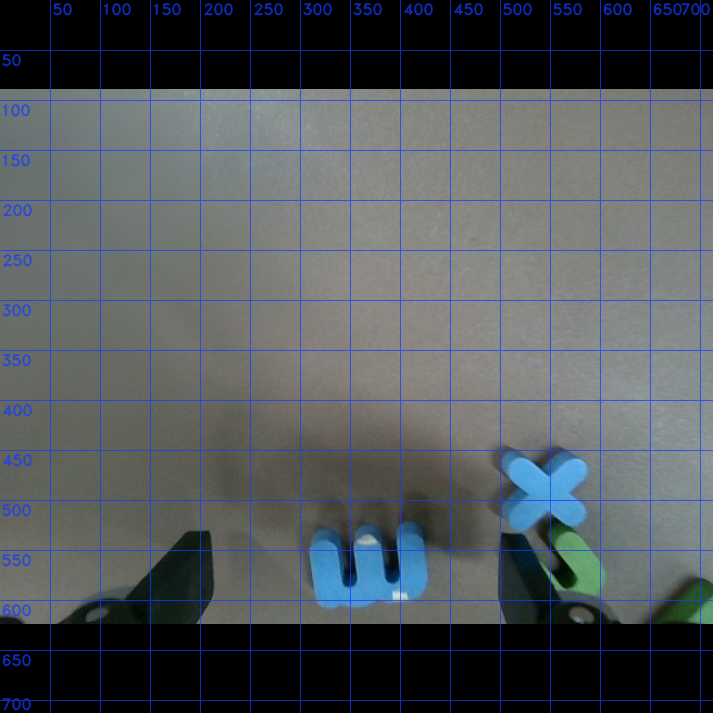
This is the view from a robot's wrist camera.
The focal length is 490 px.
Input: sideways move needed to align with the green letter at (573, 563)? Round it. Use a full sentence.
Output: The left/right gap between the gripper fingers and the green letter at (573, 563) measures 0.07 meters to the right.
